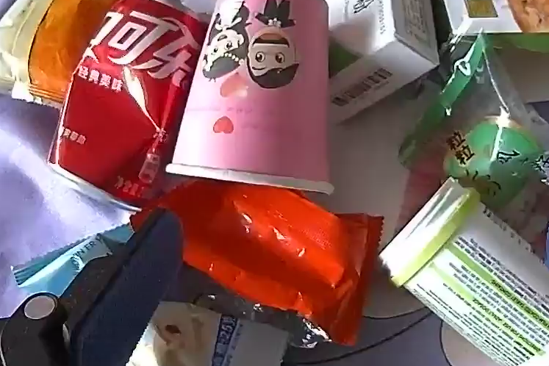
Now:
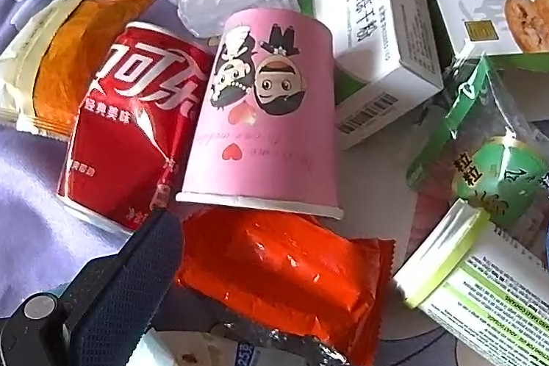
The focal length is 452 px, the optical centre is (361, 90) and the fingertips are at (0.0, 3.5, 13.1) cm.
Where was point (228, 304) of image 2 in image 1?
[213, 276]
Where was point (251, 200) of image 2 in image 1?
[241, 174]
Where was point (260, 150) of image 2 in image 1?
[251, 124]
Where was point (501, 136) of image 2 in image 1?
[496, 116]
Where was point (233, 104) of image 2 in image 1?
[225, 76]
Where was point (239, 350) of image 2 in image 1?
[222, 323]
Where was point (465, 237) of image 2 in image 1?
[454, 216]
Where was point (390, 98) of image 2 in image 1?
[384, 72]
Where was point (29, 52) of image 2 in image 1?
[25, 20]
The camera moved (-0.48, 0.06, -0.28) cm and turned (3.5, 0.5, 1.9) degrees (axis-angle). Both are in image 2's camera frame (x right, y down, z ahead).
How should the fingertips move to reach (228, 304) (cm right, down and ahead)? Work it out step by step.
In image 1: (213, 276)
Lens distortion: large, but it mostly cancels out here
With the camera's turn undone = (213, 276) rotated by (-3.5, -0.5, -1.9) degrees = (211, 315)
Shift in x = 211 - 228 = -17 px
Pixels from centre = 211 - 361 = -150 px
Depth = (focal length * move right - pixels from centre * move ahead) / shift = (452 * (-0.48) - (-150) * (-0.28)) / (-17) = (-216.96 - 42) / (-17) = -258.96 / (-17) = 15.2 cm
Right of the camera ≈ -5.0 cm
Down from the camera ≈ 8.1 cm
From the fingertips = (right, down, depth) - fingertips = (-5.0, 8.1, 15.2) - (0.0, 3.5, 13.1) = (-5.0, 4.6, 2.1) cm
Is that point where the fingertips would close? no
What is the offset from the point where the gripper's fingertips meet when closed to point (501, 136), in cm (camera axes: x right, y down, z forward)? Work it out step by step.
In image 1: (496, 116)
Lens distortion: small
With the camera's turn undone = (496, 116) rotated by (-3.5, -0.5, -1.9) degrees = (494, 139)
Shift in x = 494 - 501 = -7 px, too small to triangulate
Depth by eye ≈ 19.8 cm
Right of the camera ≈ 6.4 cm
Down from the camera ≈ 2.1 cm
From the fingertips = (right, down, depth) - fingertips = (6.4, 2.1, 19.8) - (0.0, 3.5, 13.1) = (6.4, -1.4, 6.7) cm
Is that point where the fingertips would close? no
